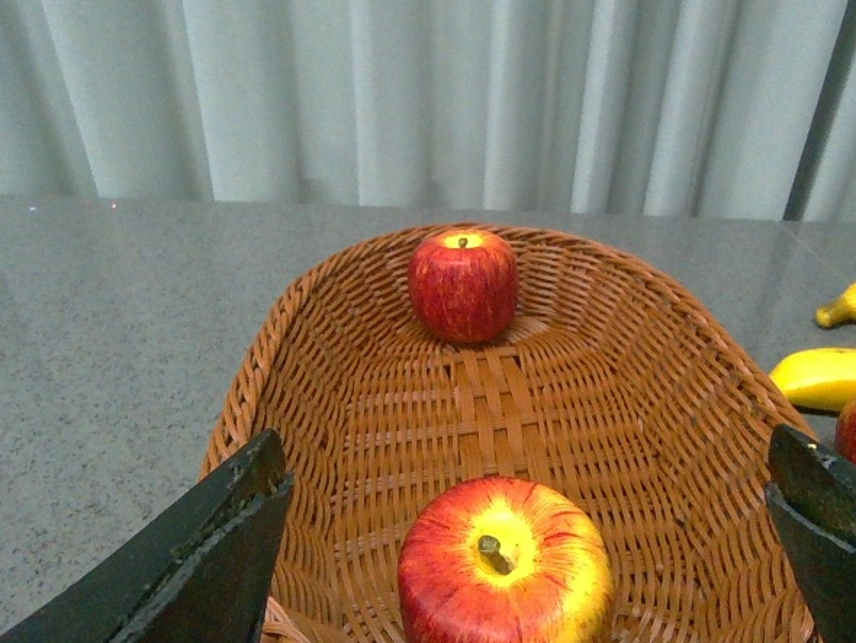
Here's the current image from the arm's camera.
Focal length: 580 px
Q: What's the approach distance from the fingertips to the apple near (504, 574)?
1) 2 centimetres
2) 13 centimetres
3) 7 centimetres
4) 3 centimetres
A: 4
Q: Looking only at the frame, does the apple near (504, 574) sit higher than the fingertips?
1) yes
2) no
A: 2
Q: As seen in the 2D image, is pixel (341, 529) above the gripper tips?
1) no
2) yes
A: 1
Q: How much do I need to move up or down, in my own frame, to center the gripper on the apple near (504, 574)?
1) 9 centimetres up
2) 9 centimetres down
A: 2
